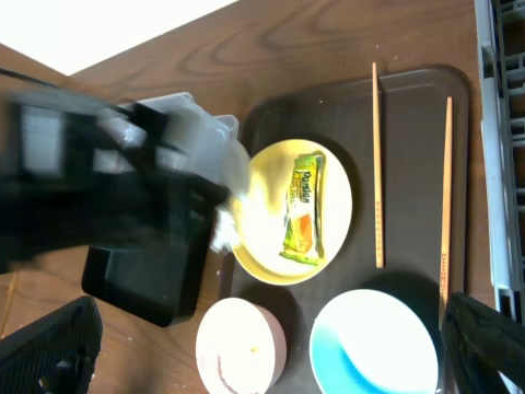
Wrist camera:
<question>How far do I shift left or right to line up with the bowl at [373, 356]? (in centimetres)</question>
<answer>Maybe 11.1 centimeters to the right.</answer>
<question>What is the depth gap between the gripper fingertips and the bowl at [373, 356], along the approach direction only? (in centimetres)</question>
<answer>The bowl at [373, 356] is 19.1 centimeters ahead.</answer>
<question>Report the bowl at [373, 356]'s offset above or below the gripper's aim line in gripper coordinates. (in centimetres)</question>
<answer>It's 23.0 centimeters down in the gripper's frame.</answer>
